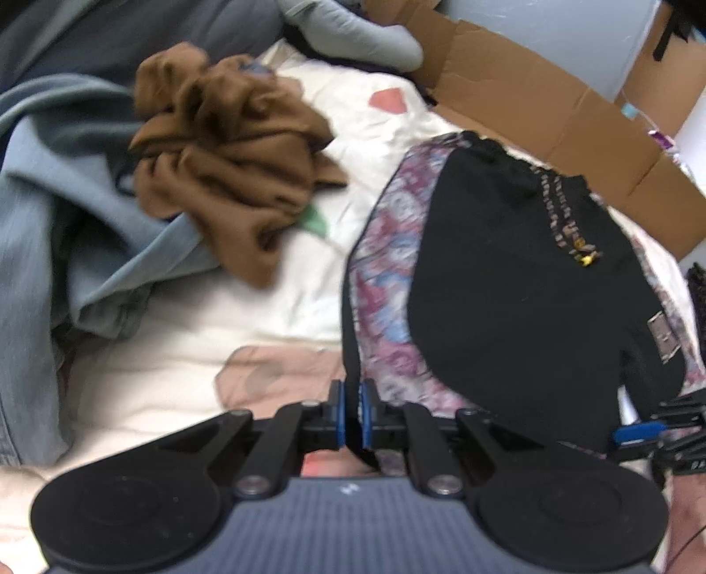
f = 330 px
How far is pixel (302, 224) from me, looking through this camera? Tell me briefly. The depth is 11.6 inches.
Based on this photo, what's the distance between pixel (487, 325) and pixel (429, 451)? Tell me briefly. About 9.9 inches apart.
Guess how far pixel (487, 325) is from the lens. Tell me briefly. Pixel (487, 325) sits about 11.6 inches away.
Need depth of pixel (486, 223) from the camera. Tell me briefly. Around 14.4 inches.
checking depth order, pixel (389, 264) or pixel (429, 451) nearer the camera? Tell me briefly. Should be pixel (429, 451).
